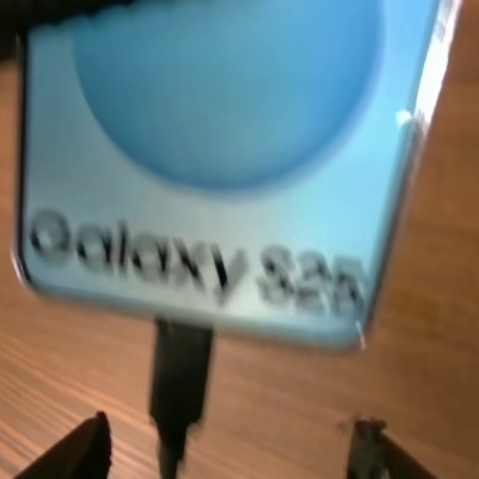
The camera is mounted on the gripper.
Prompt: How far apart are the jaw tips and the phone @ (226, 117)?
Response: 2.4 in

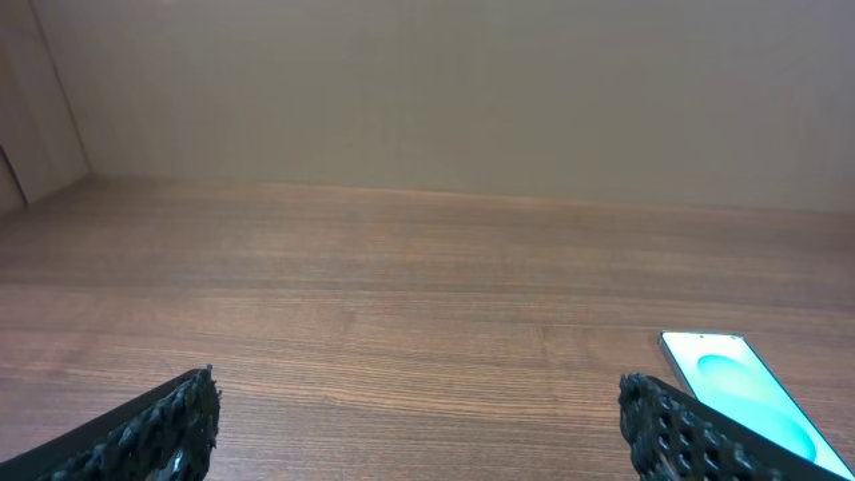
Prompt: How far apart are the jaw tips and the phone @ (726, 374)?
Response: 13.1 in

